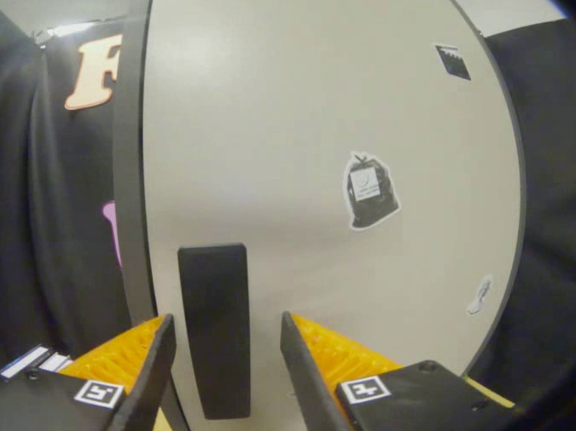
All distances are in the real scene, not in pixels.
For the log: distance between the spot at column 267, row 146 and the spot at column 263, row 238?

Approximately 54 millimeters

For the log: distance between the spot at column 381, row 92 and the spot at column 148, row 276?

Approximately 184 millimeters

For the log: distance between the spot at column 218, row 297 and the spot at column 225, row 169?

Approximately 72 millimeters

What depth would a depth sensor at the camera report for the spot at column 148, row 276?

Approximately 129 millimeters

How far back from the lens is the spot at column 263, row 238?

Approximately 143 millimeters

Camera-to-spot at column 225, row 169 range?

Approximately 135 millimeters

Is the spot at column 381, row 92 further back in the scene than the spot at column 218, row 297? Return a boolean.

True

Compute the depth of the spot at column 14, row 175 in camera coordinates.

Approximately 494 millimeters

